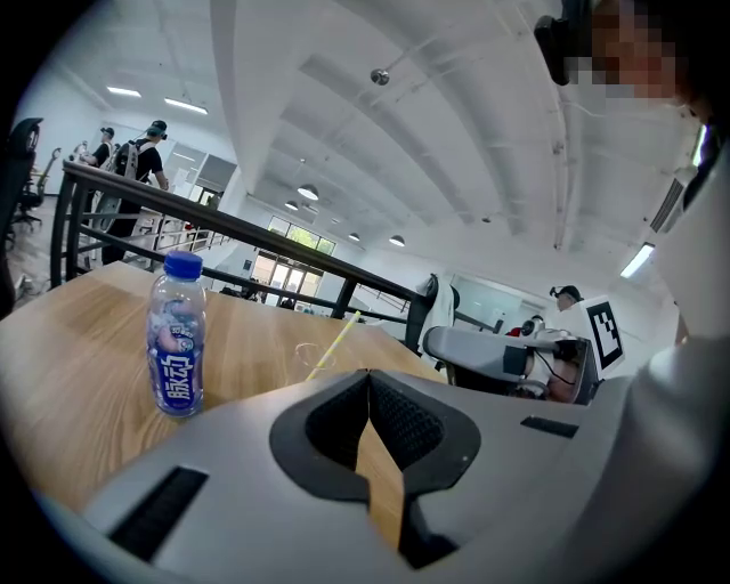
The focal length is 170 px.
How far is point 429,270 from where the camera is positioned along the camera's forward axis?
19.799 ft

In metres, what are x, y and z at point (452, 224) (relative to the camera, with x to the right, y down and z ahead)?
(2.960, -2.262, 5.398)

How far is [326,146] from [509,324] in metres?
7.686

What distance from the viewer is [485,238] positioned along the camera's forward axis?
4.728 metres

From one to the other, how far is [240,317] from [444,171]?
179.77 inches

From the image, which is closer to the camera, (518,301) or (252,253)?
(518,301)

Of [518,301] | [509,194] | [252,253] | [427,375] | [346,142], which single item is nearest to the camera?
[427,375]

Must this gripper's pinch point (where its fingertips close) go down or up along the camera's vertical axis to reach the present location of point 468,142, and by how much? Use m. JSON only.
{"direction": "up", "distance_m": 2.704}

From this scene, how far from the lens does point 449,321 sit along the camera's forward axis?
3.068ft

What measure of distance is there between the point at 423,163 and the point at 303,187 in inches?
109.54

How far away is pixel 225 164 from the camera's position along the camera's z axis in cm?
321.8

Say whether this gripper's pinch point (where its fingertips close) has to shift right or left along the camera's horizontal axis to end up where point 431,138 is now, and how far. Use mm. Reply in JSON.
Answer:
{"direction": "right", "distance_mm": 1251}

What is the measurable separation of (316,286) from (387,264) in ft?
9.813

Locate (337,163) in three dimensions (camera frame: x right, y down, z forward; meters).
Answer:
(-0.832, -3.560, 4.207)

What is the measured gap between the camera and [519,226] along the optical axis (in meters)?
3.570

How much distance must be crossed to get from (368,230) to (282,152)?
14.345 ft

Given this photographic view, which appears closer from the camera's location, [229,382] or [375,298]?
[229,382]

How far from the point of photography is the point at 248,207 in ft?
17.157

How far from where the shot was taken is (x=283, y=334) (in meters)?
0.477

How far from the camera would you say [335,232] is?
7.278m

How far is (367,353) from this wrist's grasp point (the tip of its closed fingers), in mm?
524

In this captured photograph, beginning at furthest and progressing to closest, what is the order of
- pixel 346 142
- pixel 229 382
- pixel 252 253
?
pixel 252 253, pixel 346 142, pixel 229 382

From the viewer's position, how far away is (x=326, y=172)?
15.536 feet

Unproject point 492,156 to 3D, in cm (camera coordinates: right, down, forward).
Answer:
(220.9, -233.8, 217.6)

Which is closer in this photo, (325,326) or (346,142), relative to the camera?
(325,326)

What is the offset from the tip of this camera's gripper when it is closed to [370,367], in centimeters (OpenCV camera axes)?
(0.3, 19.3, 40.2)

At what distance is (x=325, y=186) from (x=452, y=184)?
4083 mm
